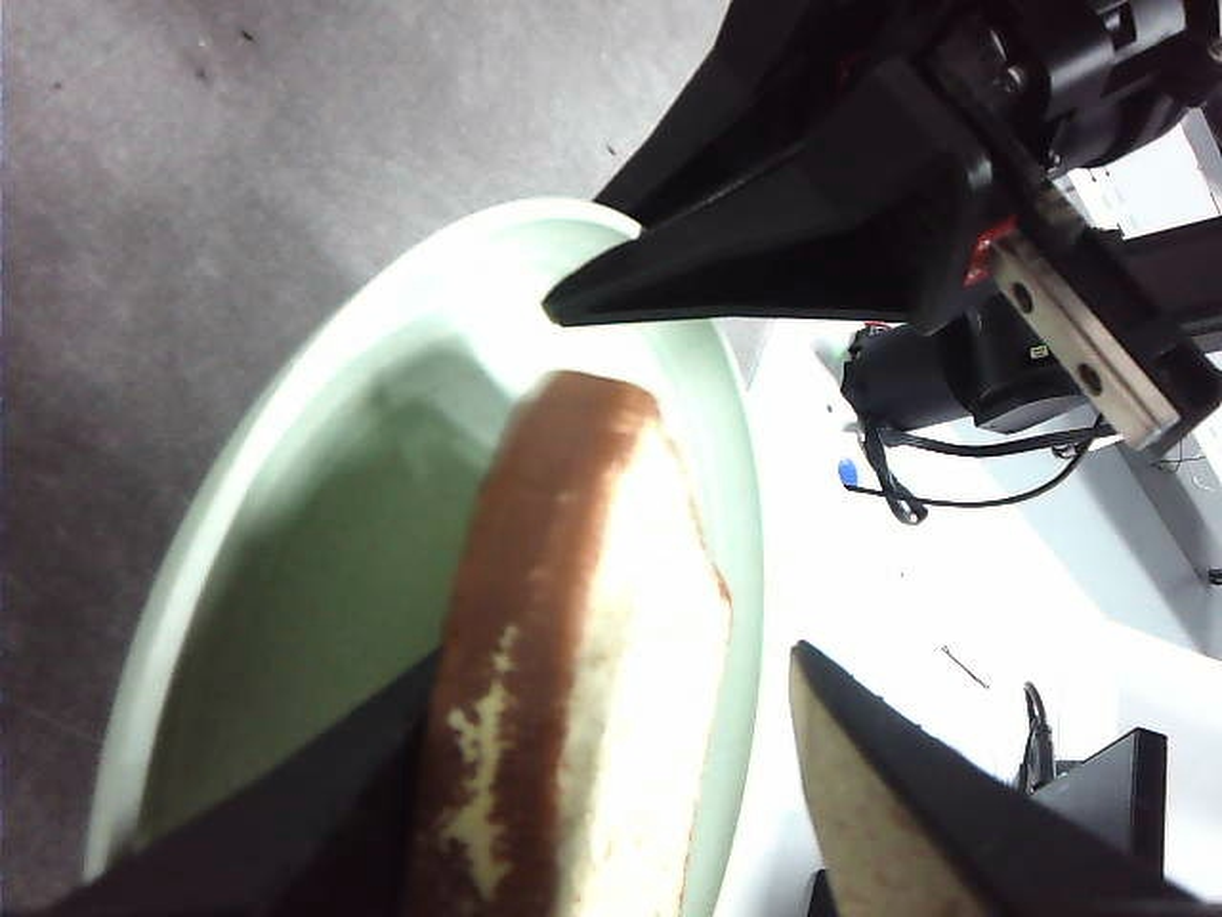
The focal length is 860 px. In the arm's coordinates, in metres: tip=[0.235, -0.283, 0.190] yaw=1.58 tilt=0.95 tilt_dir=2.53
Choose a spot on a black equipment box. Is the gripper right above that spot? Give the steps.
Black equipment box: pixel (1108, 784)
Going straight down, the gripper lands at: (632, 667)
Offset right in the image ≈ 0.316 m
Offset up in the image ≈ -0.014 m
Image right, in the arm's axes = (cos(yaw), sin(yaw)) = (cos(1.58), sin(1.58)) = (-0.009, 1.000)
Image up, in the arm's axes = (-sin(yaw), cos(yaw)) = (-1.000, -0.009)
Move = offset right × image right + offset up × image up = 0.316 × (-0.009, 1.000) + (-0.014) × (-1.000, -0.009) = (0.011, 0.316) m
New position = tip + move = (0.235, -0.283) + (0.011, 0.316) = (0.246, 0.033) m
Length of the move = √(0.011² + 0.316²) = 0.316 m
Lined up (within 0.02 m)? 0.316 ≥ 0.02, so no
